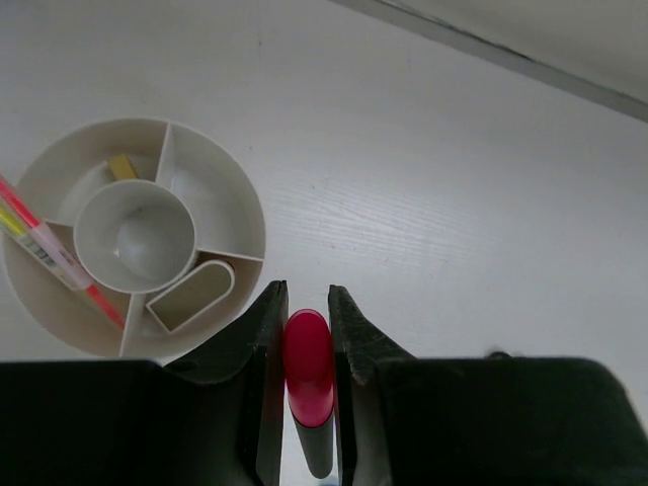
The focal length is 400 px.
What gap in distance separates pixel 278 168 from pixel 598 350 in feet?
1.36

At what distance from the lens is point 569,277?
1.449 ft

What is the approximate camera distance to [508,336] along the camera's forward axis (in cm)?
41.7

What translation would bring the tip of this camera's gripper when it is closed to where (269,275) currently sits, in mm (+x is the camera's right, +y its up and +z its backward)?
(-44, -8, -200)

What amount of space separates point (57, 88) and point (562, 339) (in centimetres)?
54.1

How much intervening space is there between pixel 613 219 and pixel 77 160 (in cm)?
54.2

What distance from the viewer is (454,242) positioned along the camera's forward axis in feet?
1.32

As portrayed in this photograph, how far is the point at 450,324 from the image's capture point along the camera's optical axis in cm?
39.8

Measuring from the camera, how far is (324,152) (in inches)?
14.43

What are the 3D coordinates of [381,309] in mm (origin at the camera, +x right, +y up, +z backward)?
(52, -58, -378)

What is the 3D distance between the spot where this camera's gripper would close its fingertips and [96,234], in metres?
0.14

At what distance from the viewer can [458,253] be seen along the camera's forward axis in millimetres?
403

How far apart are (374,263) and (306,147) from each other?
4.93 inches

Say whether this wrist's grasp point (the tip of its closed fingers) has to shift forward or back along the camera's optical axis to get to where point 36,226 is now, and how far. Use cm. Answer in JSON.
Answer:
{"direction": "forward", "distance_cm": 6.5}

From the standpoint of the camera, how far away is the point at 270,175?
0.35 m

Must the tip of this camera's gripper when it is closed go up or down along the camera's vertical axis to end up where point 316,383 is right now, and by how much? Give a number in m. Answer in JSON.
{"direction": "down", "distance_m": 0.023}

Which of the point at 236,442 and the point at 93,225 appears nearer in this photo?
the point at 236,442

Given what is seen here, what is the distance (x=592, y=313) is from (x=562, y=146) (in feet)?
0.64

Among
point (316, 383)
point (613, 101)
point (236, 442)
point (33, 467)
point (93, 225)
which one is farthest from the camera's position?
point (613, 101)

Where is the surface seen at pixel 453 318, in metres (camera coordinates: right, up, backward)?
(0.127, -0.070, -0.399)

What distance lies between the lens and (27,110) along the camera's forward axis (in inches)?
11.88

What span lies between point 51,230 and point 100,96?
149 millimetres

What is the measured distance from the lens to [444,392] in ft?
0.11

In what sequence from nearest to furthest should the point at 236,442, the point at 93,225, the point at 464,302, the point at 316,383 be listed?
the point at 236,442 → the point at 316,383 → the point at 93,225 → the point at 464,302

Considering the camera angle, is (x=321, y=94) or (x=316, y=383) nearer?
(x=316, y=383)

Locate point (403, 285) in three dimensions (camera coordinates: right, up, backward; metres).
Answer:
(0.074, -0.035, -0.385)

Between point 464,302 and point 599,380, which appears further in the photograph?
point 464,302
